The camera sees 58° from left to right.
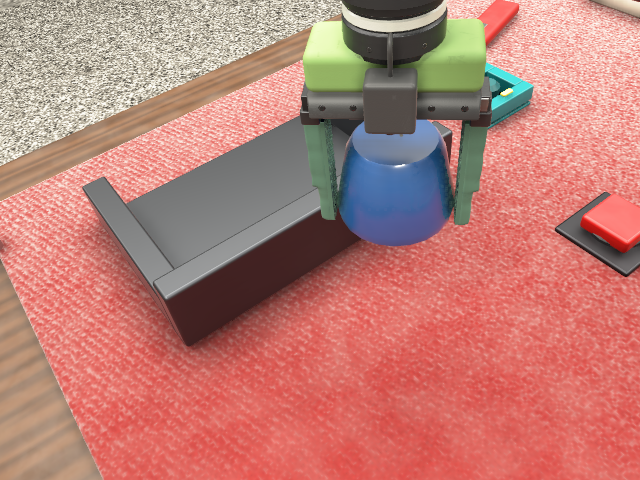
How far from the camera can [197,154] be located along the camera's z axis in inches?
31.46

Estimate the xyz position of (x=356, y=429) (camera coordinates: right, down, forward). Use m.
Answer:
(0.032, 0.167, 0.509)

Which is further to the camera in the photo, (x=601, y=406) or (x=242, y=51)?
(x=242, y=51)

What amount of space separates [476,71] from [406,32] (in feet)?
0.165

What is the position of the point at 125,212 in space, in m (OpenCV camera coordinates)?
(-0.217, -0.031, 0.647)

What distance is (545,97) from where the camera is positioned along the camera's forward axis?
810 millimetres

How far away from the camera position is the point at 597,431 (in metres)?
0.488

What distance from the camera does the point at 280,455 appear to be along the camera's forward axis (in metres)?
0.500

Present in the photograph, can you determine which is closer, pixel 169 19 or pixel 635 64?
pixel 635 64

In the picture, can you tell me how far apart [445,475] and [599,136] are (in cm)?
49.4

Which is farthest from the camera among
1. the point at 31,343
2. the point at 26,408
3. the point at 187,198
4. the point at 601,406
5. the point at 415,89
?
the point at 187,198

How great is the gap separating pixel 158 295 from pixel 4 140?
7.325ft

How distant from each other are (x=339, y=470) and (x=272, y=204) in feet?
1.094

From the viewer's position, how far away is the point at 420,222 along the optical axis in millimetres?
436

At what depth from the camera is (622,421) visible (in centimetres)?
49.1

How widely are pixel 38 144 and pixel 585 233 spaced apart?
2.272 m

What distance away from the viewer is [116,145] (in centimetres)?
84.5

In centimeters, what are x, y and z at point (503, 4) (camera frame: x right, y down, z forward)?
(30.5, -39.1, 96.2)

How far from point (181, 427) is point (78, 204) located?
0.365 m

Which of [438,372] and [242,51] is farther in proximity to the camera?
[242,51]

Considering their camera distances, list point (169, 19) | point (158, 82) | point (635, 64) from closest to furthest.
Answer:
1. point (635, 64)
2. point (158, 82)
3. point (169, 19)

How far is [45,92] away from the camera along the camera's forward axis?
2.624m

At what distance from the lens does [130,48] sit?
283.0 cm
